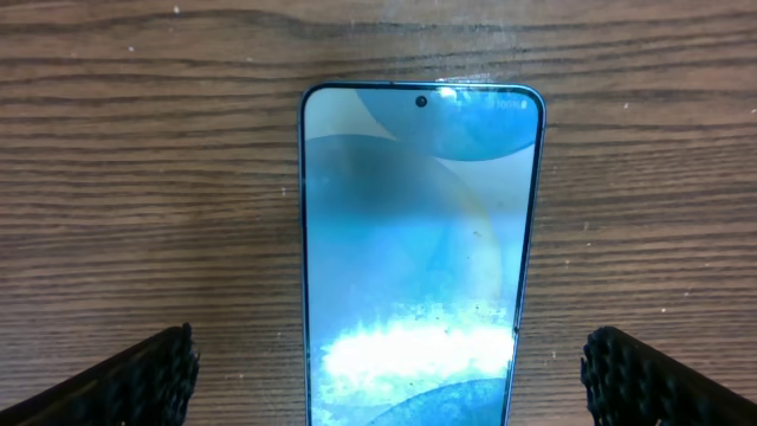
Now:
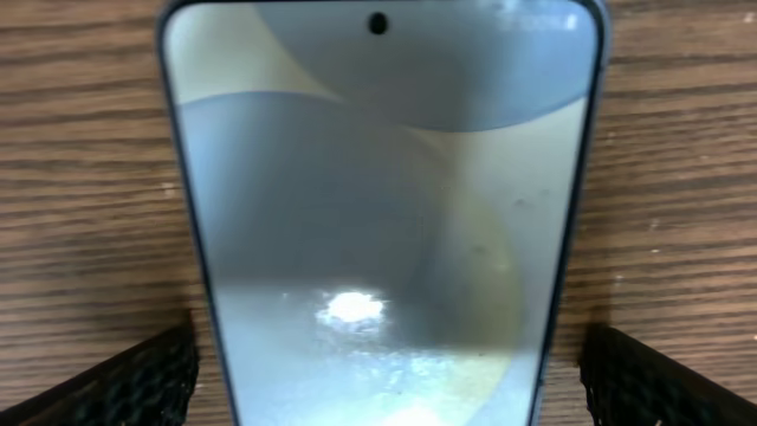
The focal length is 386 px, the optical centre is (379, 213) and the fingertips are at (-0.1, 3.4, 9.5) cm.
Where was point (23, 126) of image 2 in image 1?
[203, 149]
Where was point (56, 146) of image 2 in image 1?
[221, 162]
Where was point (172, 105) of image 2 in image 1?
[303, 141]
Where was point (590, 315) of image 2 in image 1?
[550, 288]
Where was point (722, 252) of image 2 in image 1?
[632, 246]
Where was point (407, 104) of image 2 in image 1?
[435, 144]
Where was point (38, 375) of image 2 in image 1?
[171, 320]
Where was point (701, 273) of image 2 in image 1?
[620, 261]
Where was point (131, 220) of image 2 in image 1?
[256, 211]
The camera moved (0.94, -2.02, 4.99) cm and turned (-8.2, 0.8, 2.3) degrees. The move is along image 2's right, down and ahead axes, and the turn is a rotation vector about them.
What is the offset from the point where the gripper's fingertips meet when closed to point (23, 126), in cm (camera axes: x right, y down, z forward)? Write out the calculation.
In image 1: (203, 149)
Lens distortion: small
Corrected for the turn = (203, 149) rotated by (8.2, -0.8, -2.3) degrees = (187, 97)
Shift in x = 187 - 23 = 164 px
Pixels from centre = 187 - 379 = -192 px
Depth = (focal length · move right - pixels from centre · move ahead) / shift = (386 · 0.94 - (-192) · 4.99) / 164 = (362.84 - (-958.08)) / 164 = 1320.92 / 164 = 8.1 cm
Right of the camera = (x - centre x) · depth / focal length = (23 - 379) · 8.1 / 386 = -7.5 cm
Down from the camera = (y - centre y) · depth / focal length = (126 - 213) · 8.1 / 386 = -1.8 cm
Offset = (right, down, depth) - fingertips = (-7.5, -1.8, 8.1) - (-0.1, 3.4, 9.5) = (-7.4, -5.2, -1.4) cm
Between the fingers? no
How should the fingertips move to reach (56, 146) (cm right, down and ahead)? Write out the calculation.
In image 1: (221, 162)
Lens distortion: small
Corrected for the turn = (221, 162) rotated by (8.2, -0.8, -2.3) degrees = (207, 111)
Shift in x = 207 - 56 = 151 px
Pixels from centre = 207 - 379 = -172 px
Depth = (focal length · move right - pixels from centre · move ahead) / shift = (386 · 0.94 - (-172) · 4.99) / 151 = (362.84 - (-858.28)) / 151 = 1221.12 / 151 = 8.1 cm
Right of the camera = (x - centre x) · depth / focal length = (56 - 379) · 8.1 / 386 = -6.8 cm
Down from the camera = (y - centre y) · depth / focal length = (146 - 213) · 8.1 / 386 = -1.4 cm
Offset = (right, down, depth) - fingertips = (-6.8, -1.4, 8.1) - (-0.1, 3.4, 9.5) = (-6.7, -4.8, -1.4) cm
Between the fingers? no
